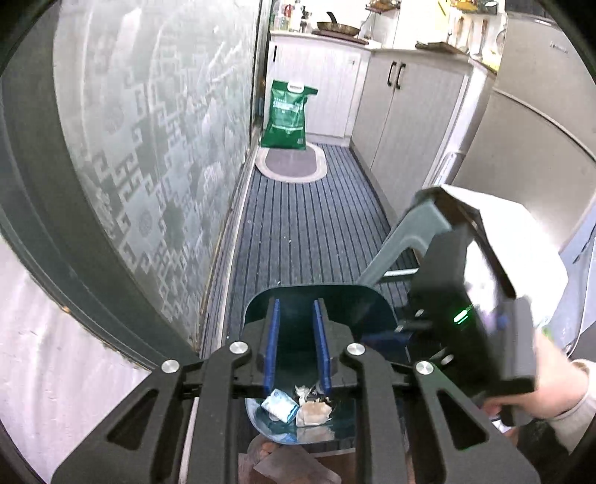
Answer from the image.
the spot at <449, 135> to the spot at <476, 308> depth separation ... 17 in.
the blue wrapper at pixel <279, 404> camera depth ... 16 in.
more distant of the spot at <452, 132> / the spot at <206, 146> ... The spot at <452, 132>.
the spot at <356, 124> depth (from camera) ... 50 in.
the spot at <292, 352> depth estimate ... 20 in.
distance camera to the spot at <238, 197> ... 29 in.
